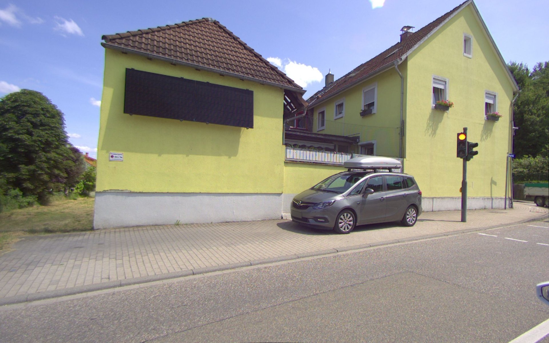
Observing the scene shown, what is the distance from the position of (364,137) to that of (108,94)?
11193 mm

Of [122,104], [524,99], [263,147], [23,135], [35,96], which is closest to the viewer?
[122,104]

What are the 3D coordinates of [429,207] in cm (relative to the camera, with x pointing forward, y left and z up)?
(1248, -679, -144)

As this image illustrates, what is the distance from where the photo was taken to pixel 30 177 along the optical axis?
1154 inches

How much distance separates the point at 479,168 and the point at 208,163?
44.6 feet

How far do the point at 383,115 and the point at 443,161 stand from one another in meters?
3.47

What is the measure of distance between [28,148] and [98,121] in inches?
1212

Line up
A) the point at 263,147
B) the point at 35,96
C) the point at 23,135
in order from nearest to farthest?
the point at 263,147
the point at 23,135
the point at 35,96

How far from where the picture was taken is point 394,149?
12294mm

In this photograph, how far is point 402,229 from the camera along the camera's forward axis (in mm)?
8014

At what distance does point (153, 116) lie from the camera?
7462 millimetres

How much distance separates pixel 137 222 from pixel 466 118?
14.8 m

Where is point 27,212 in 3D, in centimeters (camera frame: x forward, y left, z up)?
(2345, 2073, -310)

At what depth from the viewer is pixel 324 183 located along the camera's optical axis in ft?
30.1

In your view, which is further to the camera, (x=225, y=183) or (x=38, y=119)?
(x=38, y=119)

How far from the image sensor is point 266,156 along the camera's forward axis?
893 cm

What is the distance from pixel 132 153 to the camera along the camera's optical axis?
286 inches

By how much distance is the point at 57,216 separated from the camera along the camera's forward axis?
2242 centimetres

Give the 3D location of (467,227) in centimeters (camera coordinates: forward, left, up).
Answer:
(865, -586, -161)

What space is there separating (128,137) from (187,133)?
4.81 feet

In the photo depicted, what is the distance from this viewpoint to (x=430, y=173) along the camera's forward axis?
12.5 m

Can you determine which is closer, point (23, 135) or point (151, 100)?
point (151, 100)

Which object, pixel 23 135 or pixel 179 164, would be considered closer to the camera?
pixel 179 164
